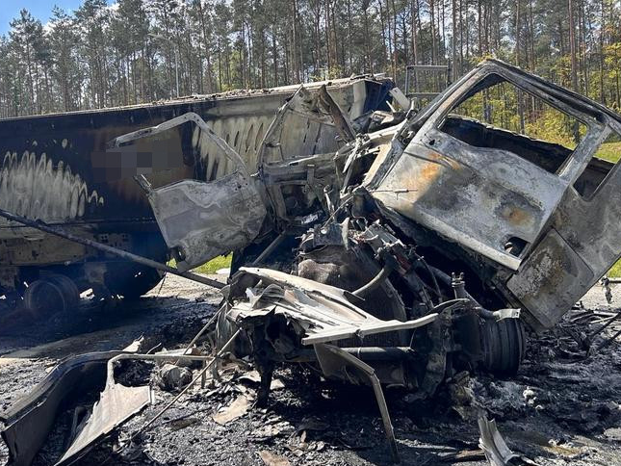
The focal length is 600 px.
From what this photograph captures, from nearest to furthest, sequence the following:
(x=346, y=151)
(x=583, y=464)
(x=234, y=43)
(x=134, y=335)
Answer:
(x=583, y=464)
(x=346, y=151)
(x=134, y=335)
(x=234, y=43)

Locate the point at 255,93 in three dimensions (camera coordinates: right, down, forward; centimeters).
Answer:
(-70, -176, 753)

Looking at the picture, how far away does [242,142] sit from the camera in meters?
7.57

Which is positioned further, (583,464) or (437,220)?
(437,220)

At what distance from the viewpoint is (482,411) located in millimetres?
3819

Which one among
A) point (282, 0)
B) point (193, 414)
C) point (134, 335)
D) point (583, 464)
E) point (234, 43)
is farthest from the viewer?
point (234, 43)

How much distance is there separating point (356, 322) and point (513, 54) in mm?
32123

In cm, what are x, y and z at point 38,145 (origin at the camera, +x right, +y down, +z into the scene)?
(-366, -117, 783)

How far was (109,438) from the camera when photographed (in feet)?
10.7

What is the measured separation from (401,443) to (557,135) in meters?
23.7

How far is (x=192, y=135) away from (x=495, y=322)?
4570 millimetres

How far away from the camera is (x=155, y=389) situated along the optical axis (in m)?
4.38

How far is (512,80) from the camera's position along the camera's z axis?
442 centimetres

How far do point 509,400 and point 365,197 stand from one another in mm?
1603

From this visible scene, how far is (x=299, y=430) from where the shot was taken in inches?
143

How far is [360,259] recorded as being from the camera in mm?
4019

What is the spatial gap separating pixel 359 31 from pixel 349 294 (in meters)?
27.3

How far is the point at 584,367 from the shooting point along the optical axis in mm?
4882

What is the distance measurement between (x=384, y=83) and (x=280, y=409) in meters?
4.88

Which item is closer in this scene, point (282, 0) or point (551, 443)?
point (551, 443)

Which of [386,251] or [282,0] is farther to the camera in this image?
[282,0]

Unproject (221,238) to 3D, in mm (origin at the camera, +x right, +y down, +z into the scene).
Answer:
(-899, 50, 6061)

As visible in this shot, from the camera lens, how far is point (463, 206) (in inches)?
160
